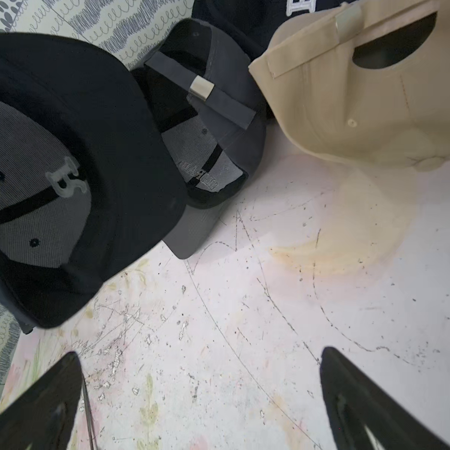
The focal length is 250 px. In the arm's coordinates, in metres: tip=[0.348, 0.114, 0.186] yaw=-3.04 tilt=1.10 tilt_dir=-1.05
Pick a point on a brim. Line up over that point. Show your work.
Brim: at (183, 246)
Where the gripper would land: (326, 364)
Offset right in the image: about -0.148 m
Offset up in the image: about 0.132 m
Image right, in the arm's axes = (cos(yaw), sin(yaw)) = (cos(-3.04), sin(-3.04)) = (-0.995, -0.101)
Image up, in the arm's axes = (-sin(yaw), cos(yaw)) = (0.101, -0.995)
Move = offset right * image right + offset up * image up = -0.148 * (-0.995, -0.101) + 0.132 * (0.101, -0.995) = (0.161, -0.116) m
Goal = tip + move = (0.348, 0.114) + (0.161, -0.116) = (0.509, -0.002) m
Distance to move = sqrt(0.161^2 + (-0.116)^2) = 0.198 m
Lined up before the move (within 0.02 m)? 0.198 >= 0.02, so no
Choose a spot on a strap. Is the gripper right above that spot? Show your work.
Strap: at (161, 63)
Where the gripper would land: (326, 364)
Offset right in the image: about -0.062 m
Offset up in the image: about 0.252 m
Image right, in the arm's axes = (cos(yaw), sin(yaw)) = (cos(-3.04), sin(-3.04)) = (-0.995, -0.101)
Image up, in the arm's axes = (-sin(yaw), cos(yaw)) = (0.101, -0.995)
Move = offset right * image right + offset up * image up = -0.062 * (-0.995, -0.101) + 0.252 * (0.101, -0.995) = (0.087, -0.244) m
Goal = tip + move = (0.348, 0.114) + (0.087, -0.244) = (0.435, -0.130) m
Distance to move = sqrt(0.087^2 + (-0.244)^2) = 0.259 m
Lined up (within 0.02 m)? 0.259 >= 0.02, so no
